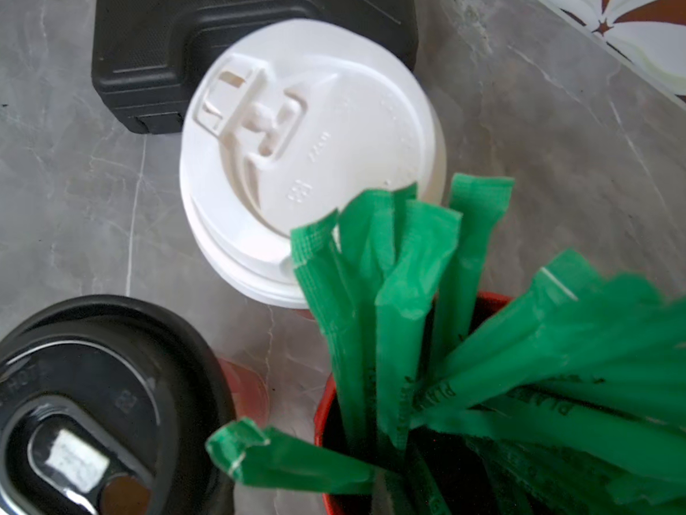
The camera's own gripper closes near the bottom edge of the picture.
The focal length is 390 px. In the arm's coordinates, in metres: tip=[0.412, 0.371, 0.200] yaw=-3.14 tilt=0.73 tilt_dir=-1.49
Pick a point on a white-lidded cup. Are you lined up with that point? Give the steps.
White-lidded cup: at (310, 166)
Going straight down, the gripper lands at: (294, 505)
Gap right in the image ≈ 0.004 m
Gap up in the image ≈ 0.087 m
Image right, in the arm's axes = (cos(yaw), sin(yaw)) = (cos(-3.14), sin(-3.14)) = (-1.000, -0.002)
Image up, in the arm's axes = (-sin(yaw), cos(yaw)) = (0.002, -1.000)
Move = gap right · image right + gap up · image up = 0.004 · (-1.000, -0.002) + 0.087 · (0.002, -1.000) = (-0.004, -0.087) m
Goal = tip + move = (0.412, 0.371) + (-0.004, -0.087) = (0.408, 0.284) m
Length of the move = √((-0.004)² + (-0.087)²) = 0.087 m
Lined up (within 0.02 m)? 0.087 ≥ 0.02, so no
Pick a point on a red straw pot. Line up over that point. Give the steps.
Red straw pot: at (339, 514)
Going straight down, the gripper lands at: (294, 505)
Gap right in the image ≈ 0.012 m
Gap up in the image ≈ -0.011 m
Image right, in the arm's axes = (cos(yaw), sin(yaw)) = (cos(-3.14), sin(-3.14)) = (-1.000, -0.002)
Image up, in the arm's axes = (-sin(yaw), cos(yaw)) = (0.002, -1.000)
Move = gap right · image right + gap up · image up = 0.012 · (-1.000, -0.002) + (-0.011) · (0.002, -1.000) = (-0.012, 0.011) m
Goal = tip + move = (0.412, 0.371) + (-0.012, 0.011) = (0.400, 0.382) m
Length of the move = √((-0.012)² + 0.011²) = 0.016 m
Lined up to begin with (within 0.02 m)? 0.016 < 0.02, so yes
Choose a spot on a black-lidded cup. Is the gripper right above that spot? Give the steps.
Black-lidded cup: at (75, 448)
Going straight down, the gripper lands at: (294, 505)
Gap right in the image ≈ -0.062 m
Gap up in the image ≈ 0.010 m
Image right, in the arm's axes = (cos(yaw), sin(yaw)) = (cos(-3.14), sin(-3.14)) = (-1.000, -0.002)
Image up, in the arm's axes = (-sin(yaw), cos(yaw)) = (0.002, -1.000)
Move = gap right · image right + gap up · image up = -0.062 · (-1.000, -0.002) + 0.010 · (0.002, -1.000) = (0.062, -0.010) m
Goal = tip + move = (0.412, 0.371) + (0.062, -0.010) = (0.474, 0.361) m
Length of the move = √(0.062² + (-0.010)²) = 0.063 m
Lined up (within 0.02 m)? 0.063 ≥ 0.02, so no
